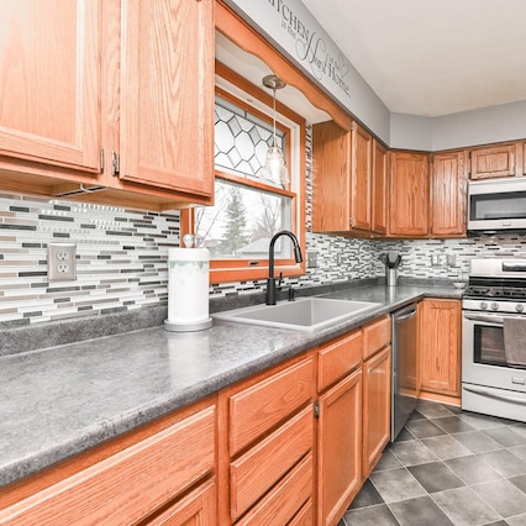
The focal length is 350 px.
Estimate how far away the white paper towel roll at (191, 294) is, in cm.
133.3
